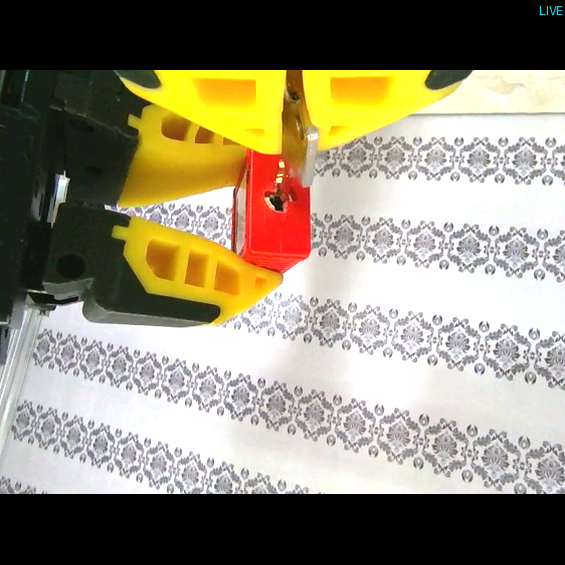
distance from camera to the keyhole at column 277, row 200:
12.8 cm.
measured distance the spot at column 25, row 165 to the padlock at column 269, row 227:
6.5 cm.
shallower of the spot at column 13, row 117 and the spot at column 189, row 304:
The spot at column 13, row 117.
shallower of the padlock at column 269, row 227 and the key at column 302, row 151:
The key.
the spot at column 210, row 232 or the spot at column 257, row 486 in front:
The spot at column 257, row 486.
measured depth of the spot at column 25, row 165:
8.8 cm.
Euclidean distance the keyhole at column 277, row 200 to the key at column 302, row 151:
4.5 cm.
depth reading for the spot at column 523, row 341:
49.7 cm.
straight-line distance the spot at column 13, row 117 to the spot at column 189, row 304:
6.1 cm.
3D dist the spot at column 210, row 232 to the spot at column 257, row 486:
41.0 cm.
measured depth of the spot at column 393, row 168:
59.9 cm.
